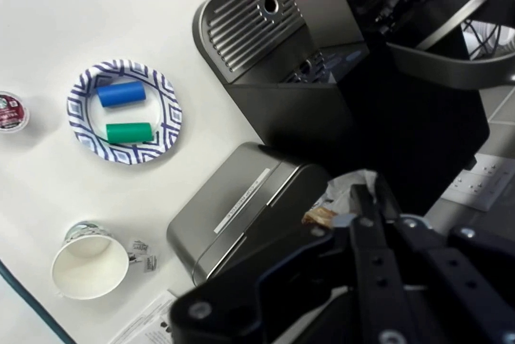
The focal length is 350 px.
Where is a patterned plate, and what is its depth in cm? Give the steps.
Pixel: (131, 153)
Edge pixels: (102, 157), (147, 66)
Apparent size = sqrt((147 - 102)^2 + (157 - 66)^2) = 102 px
Actual size: about 14.8 cm
Depth = focal length * actual size / apparent size = 350 * 14.8 / 102 = 50.8 cm
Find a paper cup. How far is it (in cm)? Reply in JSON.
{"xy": [89, 268], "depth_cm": 51.6}
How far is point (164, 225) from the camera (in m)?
0.611
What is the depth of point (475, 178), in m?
0.636
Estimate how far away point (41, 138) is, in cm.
49.3
